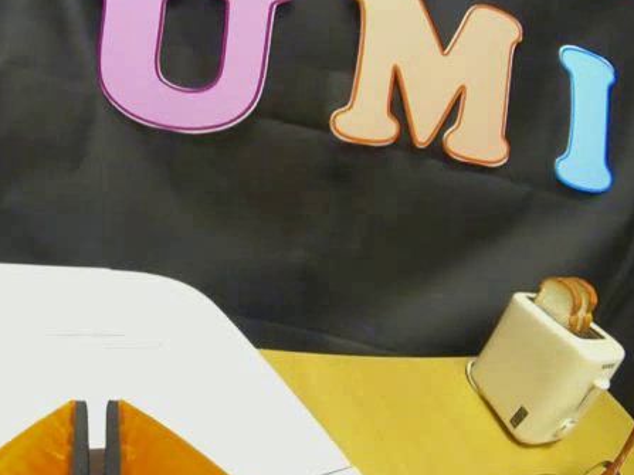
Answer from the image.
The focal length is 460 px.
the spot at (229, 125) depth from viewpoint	25.4 in
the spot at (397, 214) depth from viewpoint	29.4 in
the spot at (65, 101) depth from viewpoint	22.9 in
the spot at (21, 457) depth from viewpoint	3.5 in
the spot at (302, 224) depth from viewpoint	28.6 in
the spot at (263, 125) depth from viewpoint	25.8 in
